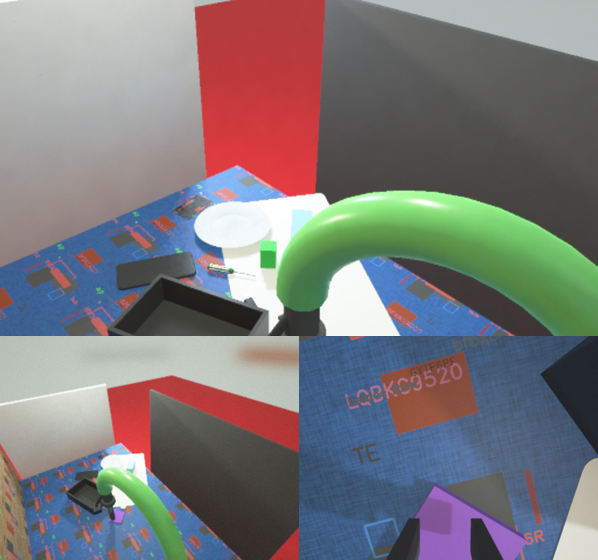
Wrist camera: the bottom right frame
- Where along the depth axis is the spot at x=502, y=468, counting from the camera? Roughly is fine. Spell it out.
- eleven centimetres
- Where along the depth axis is the tile located at x=454, y=528, counting from the camera? Roughly is fine. Spell it out.
- eleven centimetres
- Where along the depth axis is the spot at x=494, y=371, counting from the camera? Roughly is fine. Spell it out.
- eleven centimetres
- Where along the depth axis is the spot at x=453, y=522, counting from the camera? Roughly is fine. Spell it out.
- eleven centimetres
